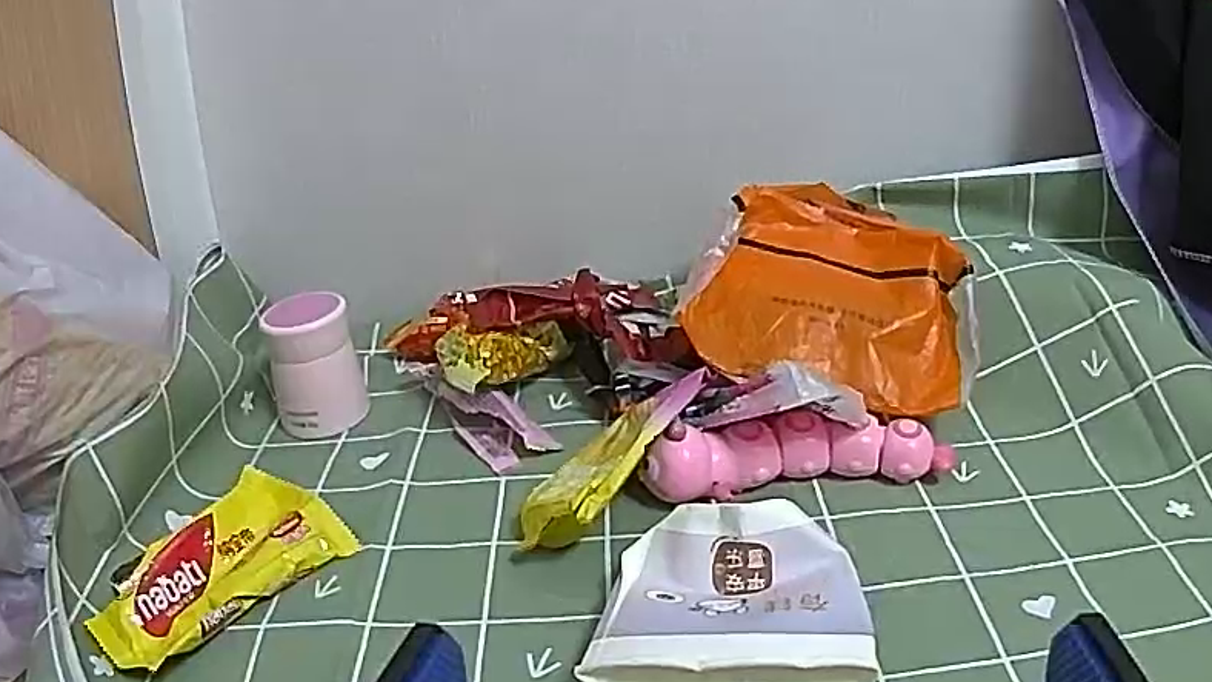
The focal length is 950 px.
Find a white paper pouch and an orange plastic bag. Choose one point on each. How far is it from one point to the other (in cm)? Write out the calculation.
White paper pouch: at (735, 631), depth ≈ 31.7 cm
Orange plastic bag: at (832, 316), depth ≈ 45.5 cm
Difference in the image plane ≈ 12.9 cm
Depth difference = 45.5 - 31.7 = 13.8 cm
Straight-line distance = √(difference in the image plane² + depth difference²) = √(12.9² + 13.8²) = 18.9 cm
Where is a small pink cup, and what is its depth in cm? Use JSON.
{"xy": [312, 362], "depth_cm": 45.4}
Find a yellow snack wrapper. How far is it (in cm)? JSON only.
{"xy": [220, 570], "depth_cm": 35.2}
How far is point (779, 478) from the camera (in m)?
0.43
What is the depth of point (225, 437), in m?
0.45
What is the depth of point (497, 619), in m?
0.35
